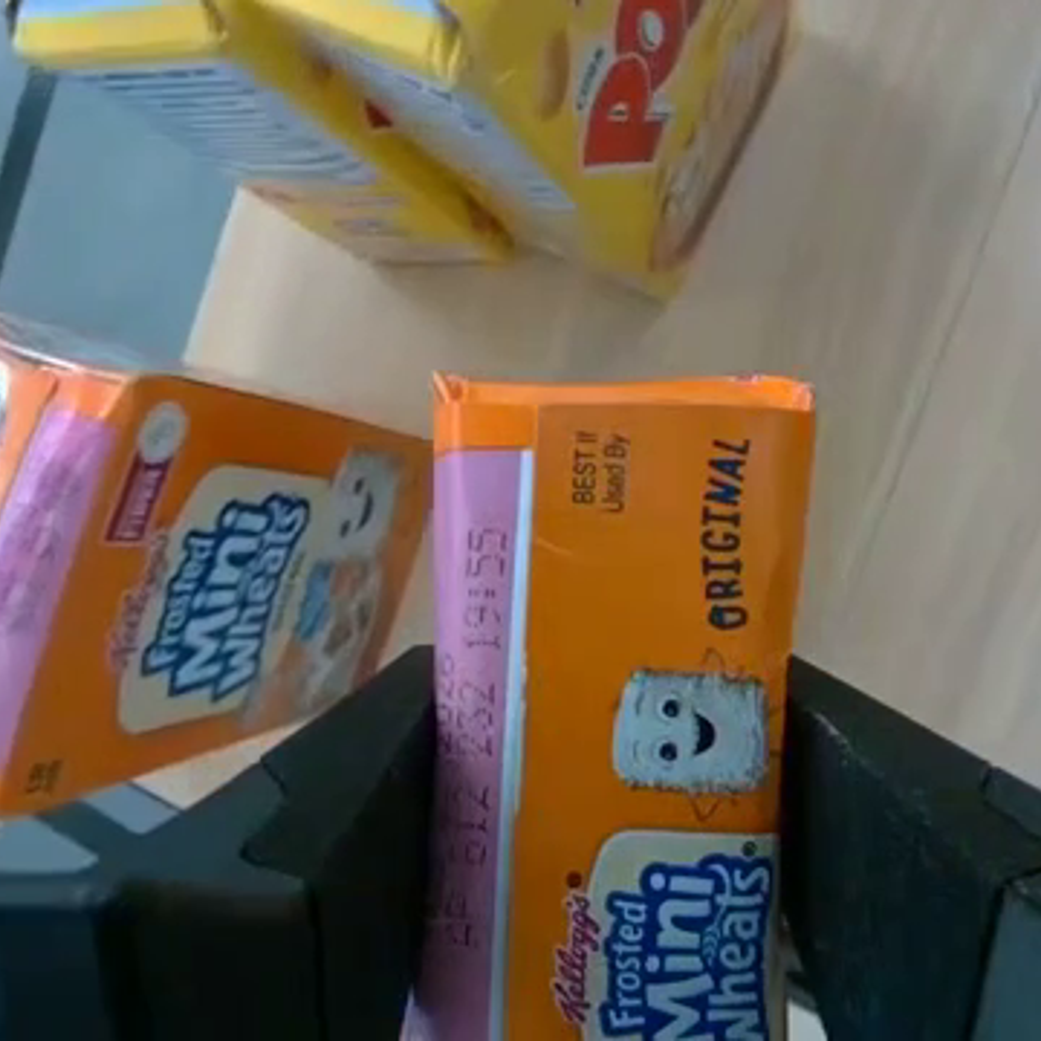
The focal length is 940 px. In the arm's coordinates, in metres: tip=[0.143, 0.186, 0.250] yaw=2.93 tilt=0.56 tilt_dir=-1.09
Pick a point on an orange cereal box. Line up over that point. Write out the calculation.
Orange cereal box: at (631, 582)
Where the gripper would land: (607, 691)
Gap right in the image ≈ 0.011 m
Gap up in the image ≈ 0.013 m
Image right, in the arm's axes = (cos(yaw), sin(yaw)) = (cos(2.93), sin(2.93)) = (-0.978, 0.210)
Image up, in the arm's axes = (-sin(yaw), cos(yaw)) = (-0.210, -0.978)
Move = gap right × image right + gap up × image up = 0.011 × (-0.978, 0.210) + 0.013 × (-0.210, -0.978) = (-0.013, -0.010) m
Goal = tip + move = (0.143, 0.186) + (-0.013, -0.010) = (0.130, 0.176) m
Distance to move = √((-0.013)² + (-0.010)²) = 0.016 m
Lined up before moving (within 0.02 m)? 0.016 < 0.02, so yes
